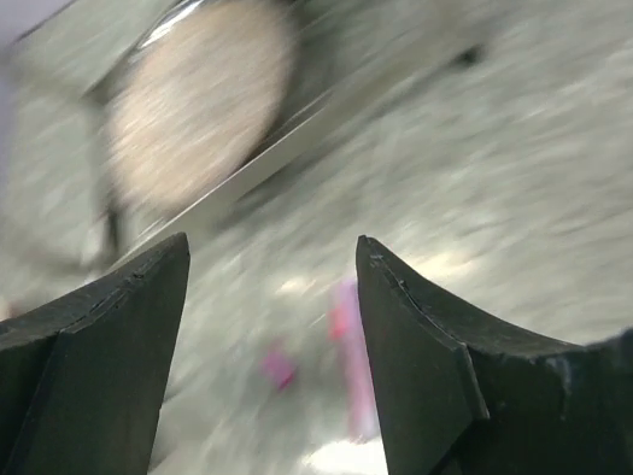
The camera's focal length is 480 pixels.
Given the gripper's current pointing direction, how far ahead of the fingertips is the pink pen near (347, 326) (centimetres)? Round it. Use a full sentence.
Depth-wise, along the approach, the pink pen near (347, 326) lies in front of the fingers by 7 centimeters.
Do we move right or left to line up with the pink pen near (347, 326)? Use a full sentence.
In this image, the pink pen near (347, 326) sits on the gripper's right.
